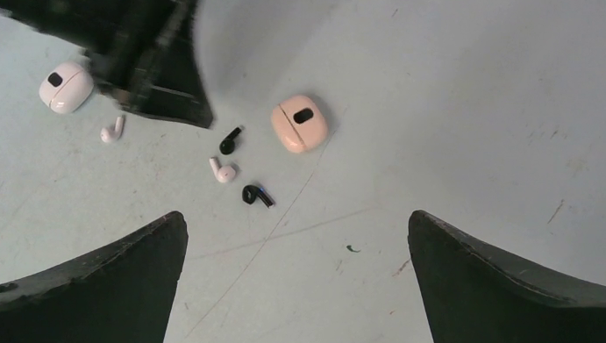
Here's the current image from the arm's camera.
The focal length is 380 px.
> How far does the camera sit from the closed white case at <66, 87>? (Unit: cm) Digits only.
38.0
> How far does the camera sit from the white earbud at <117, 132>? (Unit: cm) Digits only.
38.4
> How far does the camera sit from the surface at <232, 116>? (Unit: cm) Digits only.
38.0
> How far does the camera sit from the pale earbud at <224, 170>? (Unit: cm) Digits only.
35.7
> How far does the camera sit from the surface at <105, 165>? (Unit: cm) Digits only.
38.2
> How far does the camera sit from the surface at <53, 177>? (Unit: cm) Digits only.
38.6
